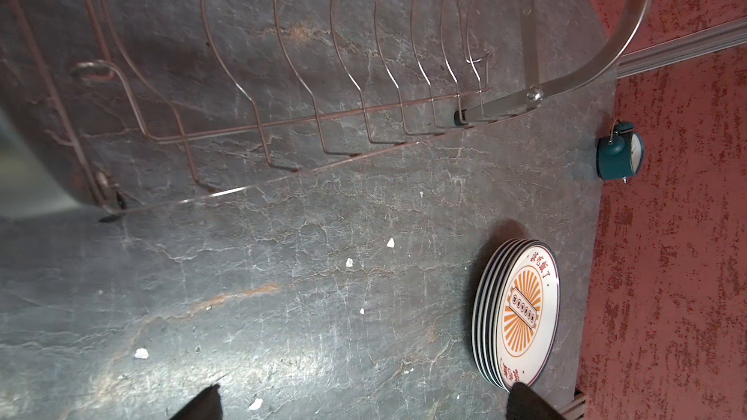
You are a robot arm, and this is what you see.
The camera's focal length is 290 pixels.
**The teal alarm clock at (620, 149) doesn't move. Which way, right or left, does the dish rack at (403, 122) need to travel in the image to reach it?**
right

**Looking at the gripper camera image, is the teal alarm clock at (620, 149) narrower than 4.6 centimeters?**
nope

**which direction in depth does the dish rack at (403, 122) travel to get to the teal alarm clock at (620, 149): farther from the camera or closer to it?**
farther

